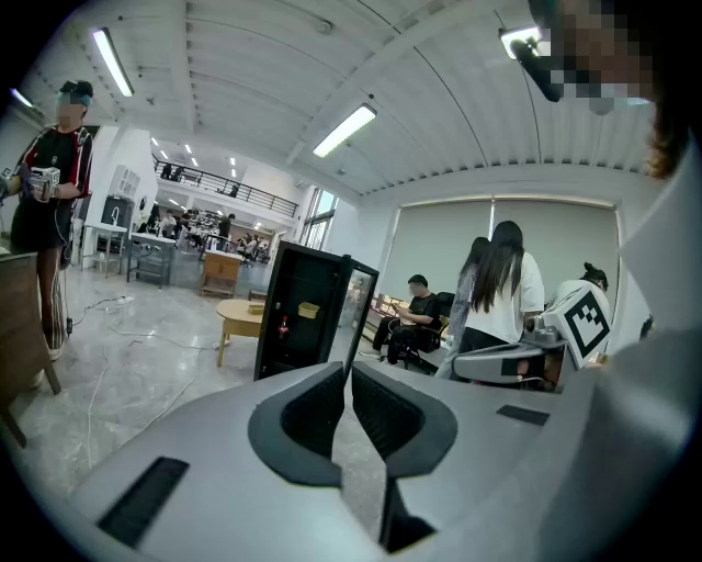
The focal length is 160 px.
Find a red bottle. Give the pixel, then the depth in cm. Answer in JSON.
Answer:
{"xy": [284, 326], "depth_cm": 93.4}

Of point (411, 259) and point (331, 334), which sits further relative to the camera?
point (411, 259)

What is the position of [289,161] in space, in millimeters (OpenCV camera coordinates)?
(-1095, -2172, 2546)

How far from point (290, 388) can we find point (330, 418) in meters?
0.041

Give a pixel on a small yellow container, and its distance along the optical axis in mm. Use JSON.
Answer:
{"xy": [307, 310], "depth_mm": 889}

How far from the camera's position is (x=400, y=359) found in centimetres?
186.1

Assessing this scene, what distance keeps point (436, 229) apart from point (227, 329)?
2.900 metres

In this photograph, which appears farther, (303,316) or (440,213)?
(440,213)

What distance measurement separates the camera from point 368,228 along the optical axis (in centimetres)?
340.5

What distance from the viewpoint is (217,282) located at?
239.2 cm

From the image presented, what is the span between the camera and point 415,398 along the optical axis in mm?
61

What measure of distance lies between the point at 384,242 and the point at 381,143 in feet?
5.401

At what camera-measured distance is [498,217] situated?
1.673 m

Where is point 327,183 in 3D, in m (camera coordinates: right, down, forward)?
(-0.452, -2.024, 3.152)

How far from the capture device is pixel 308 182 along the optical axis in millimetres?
3060

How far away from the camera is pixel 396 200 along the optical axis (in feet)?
9.374

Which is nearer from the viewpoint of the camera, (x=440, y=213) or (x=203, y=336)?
(x=203, y=336)

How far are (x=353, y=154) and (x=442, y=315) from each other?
8.883ft

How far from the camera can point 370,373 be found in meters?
0.088
